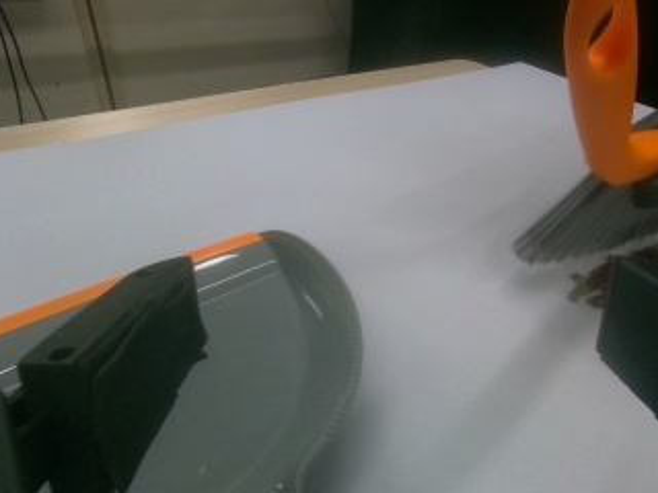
What's the camera depth reading for the point at (268, 432)? A rough figure will do.
=> 174 millimetres.
Work out how far the point at (650, 167) is from the camera's viewpoint. A rough figure will do.
=> It's roughly 205 millimetres from the lens.
Depth to the point at (568, 444), please. A rough figure will do.
=> Depth: 176 millimetres.
The point at (23, 116): less than 3000 millimetres from camera?
=> Yes
Quick one: the point at (330, 300) or the point at (278, 66), which is farther out from the camera?
=> I think the point at (278, 66).
Please tell me the depth of the point at (358, 107) as seen from the camera. A rough figure will do.
=> The depth is 448 millimetres.
Please give distance of the point at (650, 167) from the point at (330, 300). A rough figure will do.
=> About 168 millimetres apart.
What's the as-the-crow-flies distance from the point at (23, 116) to the point at (358, 107)? A rough figure will do.
=> Around 1164 millimetres, point to point.
